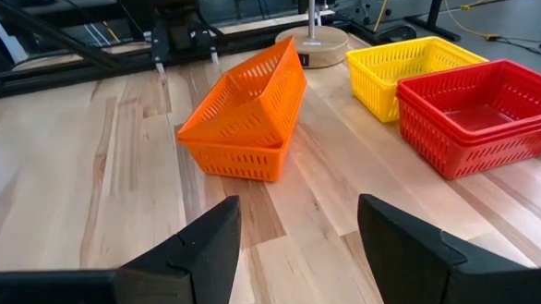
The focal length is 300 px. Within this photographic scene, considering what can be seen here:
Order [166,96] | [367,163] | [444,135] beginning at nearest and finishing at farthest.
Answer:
[444,135] < [367,163] < [166,96]

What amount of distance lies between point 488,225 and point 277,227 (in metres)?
0.192

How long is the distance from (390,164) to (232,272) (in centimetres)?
29.2

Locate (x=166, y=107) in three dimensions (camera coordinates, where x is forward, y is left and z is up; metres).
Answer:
(0.469, 0.161, 0.069)

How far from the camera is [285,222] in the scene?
28.7 cm

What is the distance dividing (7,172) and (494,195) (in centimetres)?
55.5

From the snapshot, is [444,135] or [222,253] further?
[444,135]

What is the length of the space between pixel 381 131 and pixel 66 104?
19.54 inches

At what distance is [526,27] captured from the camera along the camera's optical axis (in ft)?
9.122

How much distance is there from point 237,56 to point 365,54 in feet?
0.879

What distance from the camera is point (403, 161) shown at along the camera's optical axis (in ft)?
1.119

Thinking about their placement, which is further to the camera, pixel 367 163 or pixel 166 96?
pixel 166 96

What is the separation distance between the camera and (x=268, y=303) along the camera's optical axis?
0.230m

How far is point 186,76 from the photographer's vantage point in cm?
55.3

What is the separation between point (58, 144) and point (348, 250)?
15.80 inches

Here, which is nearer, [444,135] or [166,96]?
[444,135]

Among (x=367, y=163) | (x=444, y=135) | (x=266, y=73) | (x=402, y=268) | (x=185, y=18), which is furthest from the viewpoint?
(x=185, y=18)

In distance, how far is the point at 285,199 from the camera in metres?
0.310

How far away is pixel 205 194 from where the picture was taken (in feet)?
1.060

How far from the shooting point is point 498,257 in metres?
0.062

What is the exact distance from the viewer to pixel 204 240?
70mm

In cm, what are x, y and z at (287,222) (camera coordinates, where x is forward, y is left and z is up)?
(28.7, -1.7, -6.7)

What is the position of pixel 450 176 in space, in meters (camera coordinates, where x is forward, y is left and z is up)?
(0.310, -0.189, -0.025)
